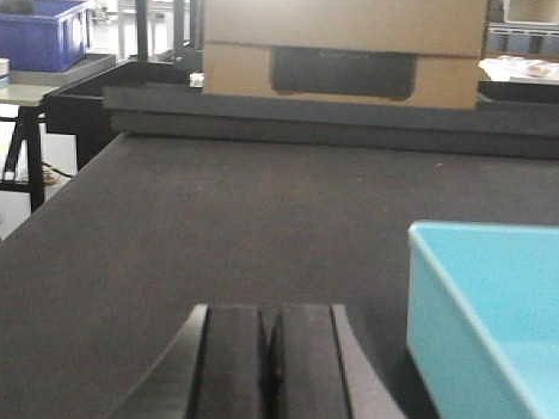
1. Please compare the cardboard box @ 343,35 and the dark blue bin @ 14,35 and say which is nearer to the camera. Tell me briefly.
The cardboard box.
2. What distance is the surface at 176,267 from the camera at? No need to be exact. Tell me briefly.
Depth: 581 mm.
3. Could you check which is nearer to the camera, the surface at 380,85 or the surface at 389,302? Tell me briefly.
The surface at 389,302 is closer to the camera.
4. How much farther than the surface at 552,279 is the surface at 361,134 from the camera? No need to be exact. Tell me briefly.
About 510 mm.
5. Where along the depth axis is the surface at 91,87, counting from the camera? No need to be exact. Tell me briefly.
Maybe 1517 mm.
